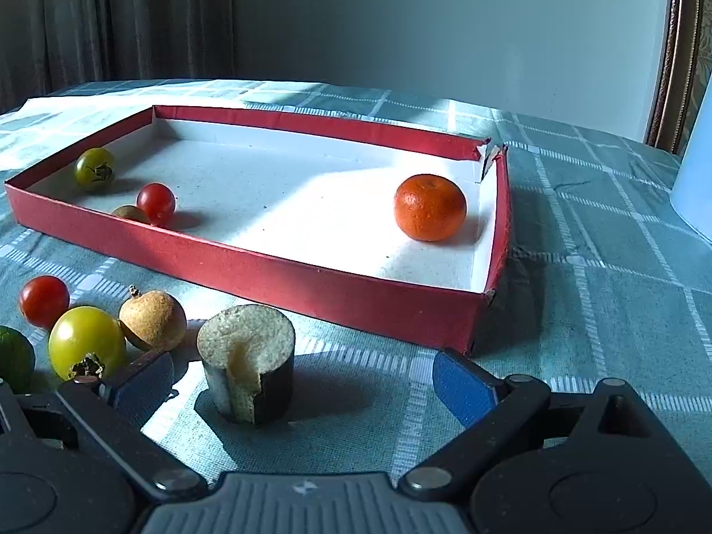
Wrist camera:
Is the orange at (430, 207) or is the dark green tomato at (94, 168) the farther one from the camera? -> It's the dark green tomato.
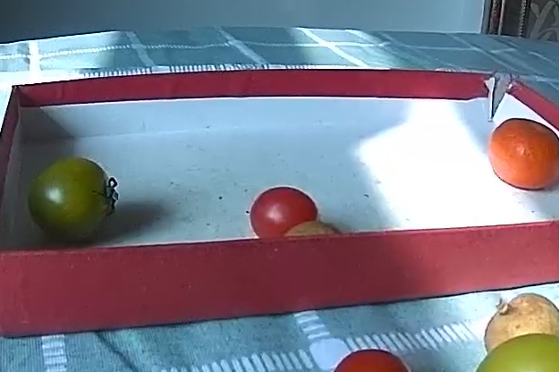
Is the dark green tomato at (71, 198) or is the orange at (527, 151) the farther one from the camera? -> It's the orange.
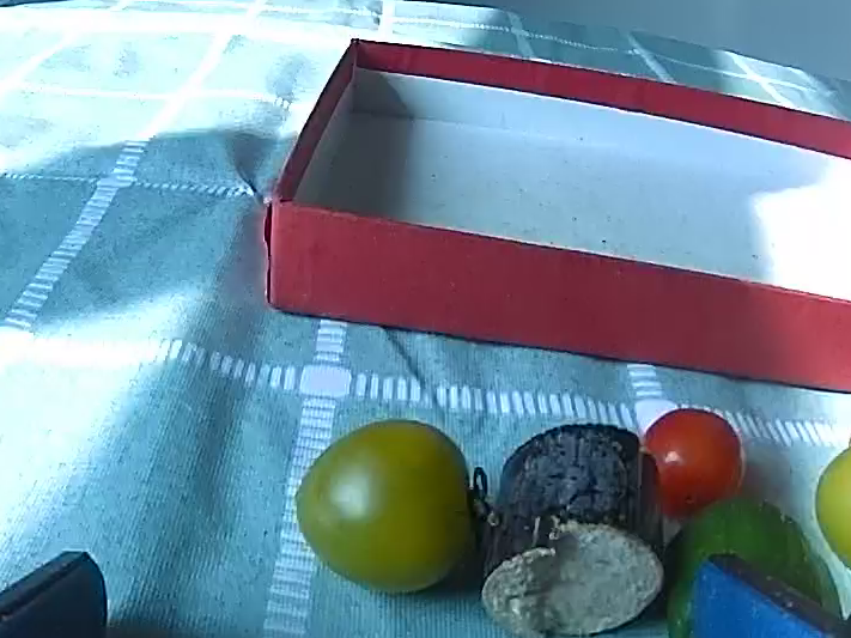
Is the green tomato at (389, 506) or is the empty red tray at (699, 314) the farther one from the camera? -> It's the empty red tray.
